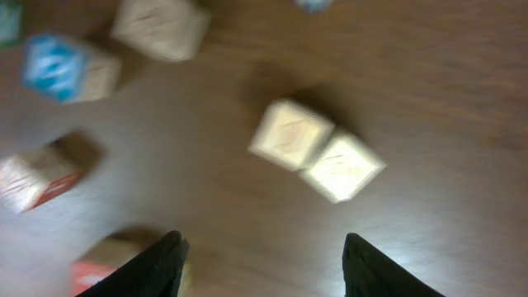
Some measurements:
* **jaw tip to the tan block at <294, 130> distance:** 7.3 cm.
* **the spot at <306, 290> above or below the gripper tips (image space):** Below.
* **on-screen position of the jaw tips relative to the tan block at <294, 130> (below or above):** Below.
